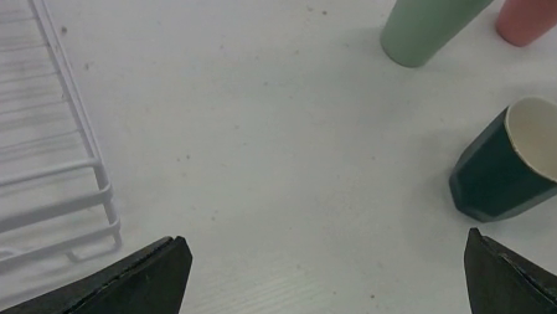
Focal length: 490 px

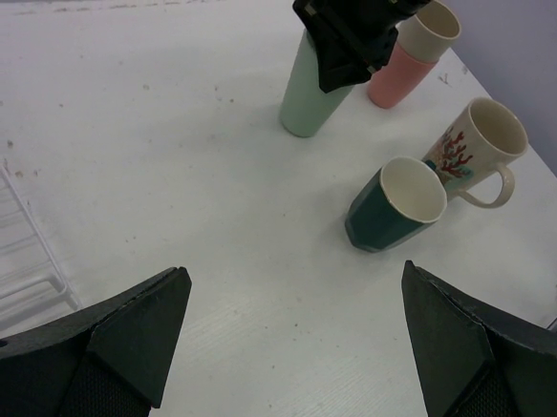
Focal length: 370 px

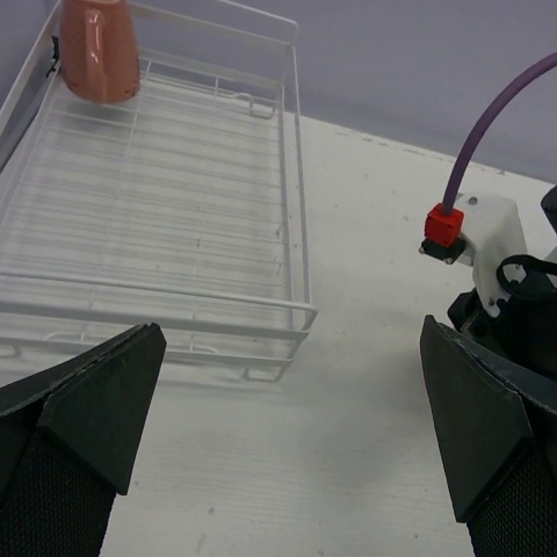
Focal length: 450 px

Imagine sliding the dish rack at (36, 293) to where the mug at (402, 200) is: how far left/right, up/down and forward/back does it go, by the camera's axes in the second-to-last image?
Right 345 mm, up 89 mm, forward 70 mm.
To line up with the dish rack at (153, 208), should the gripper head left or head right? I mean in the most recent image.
Left.
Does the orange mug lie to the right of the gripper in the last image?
Nope.
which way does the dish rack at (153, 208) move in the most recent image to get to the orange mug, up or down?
Up.
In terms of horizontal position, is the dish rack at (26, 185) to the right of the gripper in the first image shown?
Nope.
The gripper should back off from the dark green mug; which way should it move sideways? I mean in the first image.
Left.
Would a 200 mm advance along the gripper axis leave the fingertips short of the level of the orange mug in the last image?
Yep.
